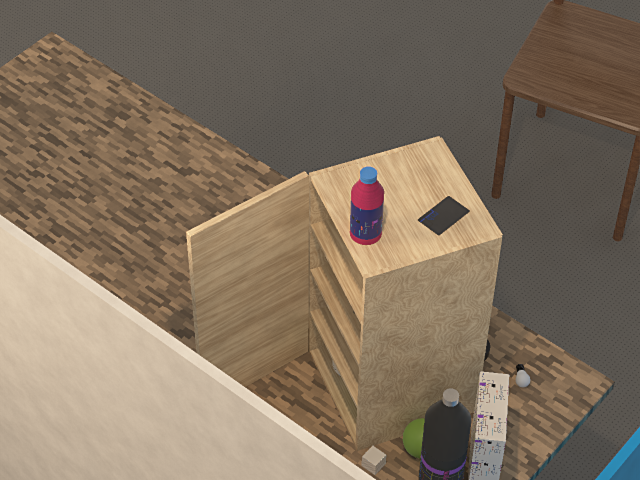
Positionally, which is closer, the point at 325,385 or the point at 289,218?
the point at 289,218

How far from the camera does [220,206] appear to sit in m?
3.60

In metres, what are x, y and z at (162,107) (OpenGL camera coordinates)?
(-0.384, 0.323, -3.815)

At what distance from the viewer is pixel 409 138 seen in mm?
4815

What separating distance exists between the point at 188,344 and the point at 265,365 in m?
0.19

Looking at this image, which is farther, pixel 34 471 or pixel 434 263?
pixel 34 471

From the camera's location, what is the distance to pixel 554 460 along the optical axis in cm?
405.5

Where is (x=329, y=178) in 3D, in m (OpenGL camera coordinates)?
(0.018, 0.115, -2.911)

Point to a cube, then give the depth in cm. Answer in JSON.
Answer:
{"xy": [373, 460], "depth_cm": 311.6}

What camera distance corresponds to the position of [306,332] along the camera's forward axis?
3.28m

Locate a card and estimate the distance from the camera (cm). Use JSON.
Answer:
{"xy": [443, 215], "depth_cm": 285.2}

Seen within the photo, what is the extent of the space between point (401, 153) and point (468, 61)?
215.4cm

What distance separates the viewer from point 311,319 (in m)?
3.24

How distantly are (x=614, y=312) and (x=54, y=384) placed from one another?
186.0 centimetres

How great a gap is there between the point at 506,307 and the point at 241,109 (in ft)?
3.60

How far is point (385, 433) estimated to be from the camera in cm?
316.3

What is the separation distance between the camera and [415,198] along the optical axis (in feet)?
9.45

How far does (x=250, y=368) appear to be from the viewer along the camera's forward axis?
3.23 meters

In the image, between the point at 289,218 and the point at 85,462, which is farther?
the point at 85,462
